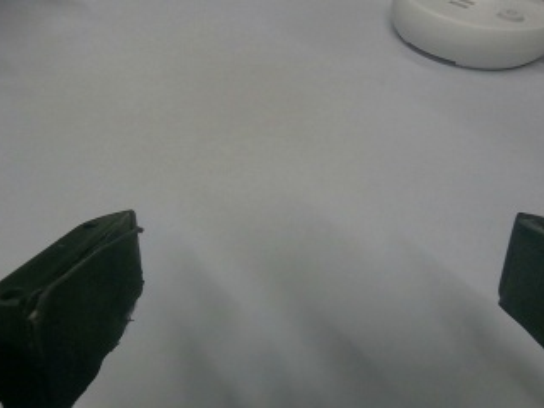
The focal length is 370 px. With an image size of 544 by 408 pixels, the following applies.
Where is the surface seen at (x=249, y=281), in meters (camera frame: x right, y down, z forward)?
(-0.009, 0.031, 0.149)

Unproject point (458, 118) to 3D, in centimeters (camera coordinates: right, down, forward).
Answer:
(11.1, -5.1, 21.6)

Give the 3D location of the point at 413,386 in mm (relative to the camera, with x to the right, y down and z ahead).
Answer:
(48, 62, 123)

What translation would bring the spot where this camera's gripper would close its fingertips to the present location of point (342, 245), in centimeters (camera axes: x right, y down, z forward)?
(1.9, 1.2, 4.7)

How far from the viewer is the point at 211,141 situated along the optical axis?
0.203m

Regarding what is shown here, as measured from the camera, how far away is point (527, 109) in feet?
0.725

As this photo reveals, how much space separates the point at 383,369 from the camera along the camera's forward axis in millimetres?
127

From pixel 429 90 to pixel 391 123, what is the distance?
0.045m

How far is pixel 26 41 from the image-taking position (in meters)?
0.274

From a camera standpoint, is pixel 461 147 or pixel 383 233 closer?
pixel 383 233

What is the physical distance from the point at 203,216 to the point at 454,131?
0.148 metres

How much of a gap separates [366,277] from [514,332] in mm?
57

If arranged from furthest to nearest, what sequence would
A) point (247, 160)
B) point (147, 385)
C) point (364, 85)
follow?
1. point (364, 85)
2. point (247, 160)
3. point (147, 385)

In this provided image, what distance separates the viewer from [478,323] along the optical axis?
137mm

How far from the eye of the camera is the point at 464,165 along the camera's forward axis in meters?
0.190

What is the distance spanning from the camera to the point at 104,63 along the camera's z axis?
0.254 metres

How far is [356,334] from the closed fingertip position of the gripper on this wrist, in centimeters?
5.1

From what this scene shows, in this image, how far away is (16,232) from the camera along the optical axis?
0.165 metres

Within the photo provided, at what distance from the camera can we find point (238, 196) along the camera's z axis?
0.584 ft

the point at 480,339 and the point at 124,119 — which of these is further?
the point at 124,119

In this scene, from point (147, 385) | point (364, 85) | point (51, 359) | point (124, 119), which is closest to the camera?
point (51, 359)

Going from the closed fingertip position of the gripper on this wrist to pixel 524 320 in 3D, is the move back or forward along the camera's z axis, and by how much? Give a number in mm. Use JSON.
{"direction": "back", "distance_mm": 34}

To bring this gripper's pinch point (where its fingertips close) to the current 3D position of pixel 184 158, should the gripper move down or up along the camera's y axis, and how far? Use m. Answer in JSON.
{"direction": "up", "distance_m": 0.030}

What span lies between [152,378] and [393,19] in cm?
28.4

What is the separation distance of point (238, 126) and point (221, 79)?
5.1 cm

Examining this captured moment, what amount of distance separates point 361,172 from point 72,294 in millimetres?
153

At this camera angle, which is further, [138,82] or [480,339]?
[138,82]
